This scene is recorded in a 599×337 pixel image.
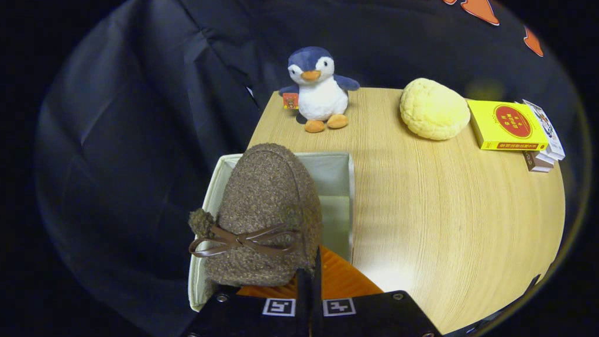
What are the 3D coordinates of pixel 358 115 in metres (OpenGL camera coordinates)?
(0.160, 0.166, -0.487)

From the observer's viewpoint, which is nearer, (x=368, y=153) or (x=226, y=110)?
(x=368, y=153)

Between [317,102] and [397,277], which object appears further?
[317,102]

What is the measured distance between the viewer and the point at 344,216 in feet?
1.112

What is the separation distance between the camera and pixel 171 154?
62.9 cm

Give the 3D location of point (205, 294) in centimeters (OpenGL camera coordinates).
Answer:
(-13.1, -19.1, -17.9)

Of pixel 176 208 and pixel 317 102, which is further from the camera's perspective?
pixel 176 208

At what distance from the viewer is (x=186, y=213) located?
0.661 meters

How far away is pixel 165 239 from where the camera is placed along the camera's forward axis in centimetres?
53.4

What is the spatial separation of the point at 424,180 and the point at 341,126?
0.814 feet

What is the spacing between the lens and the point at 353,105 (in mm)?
514

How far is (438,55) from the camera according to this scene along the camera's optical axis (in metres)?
0.377

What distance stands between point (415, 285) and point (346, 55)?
757mm

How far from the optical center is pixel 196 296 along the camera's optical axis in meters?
0.168

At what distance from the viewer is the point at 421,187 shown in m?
0.338

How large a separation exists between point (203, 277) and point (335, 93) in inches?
18.54

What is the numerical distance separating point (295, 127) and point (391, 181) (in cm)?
29.5
